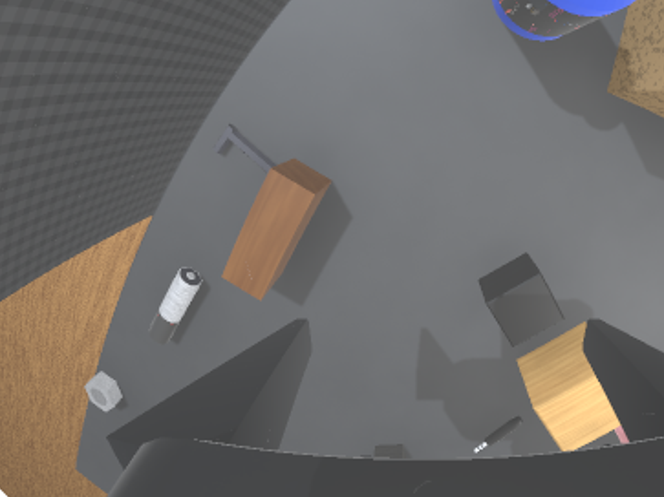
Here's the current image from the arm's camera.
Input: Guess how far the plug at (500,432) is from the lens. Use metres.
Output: about 0.270 metres
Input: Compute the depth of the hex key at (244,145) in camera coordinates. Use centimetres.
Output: about 23.7 centimetres
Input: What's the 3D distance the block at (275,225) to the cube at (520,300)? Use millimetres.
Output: about 138 millimetres
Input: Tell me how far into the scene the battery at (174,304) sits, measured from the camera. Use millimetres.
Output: about 272 millimetres
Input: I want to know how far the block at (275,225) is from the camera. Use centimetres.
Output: about 21.2 centimetres
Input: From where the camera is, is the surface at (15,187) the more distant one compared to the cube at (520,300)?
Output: yep
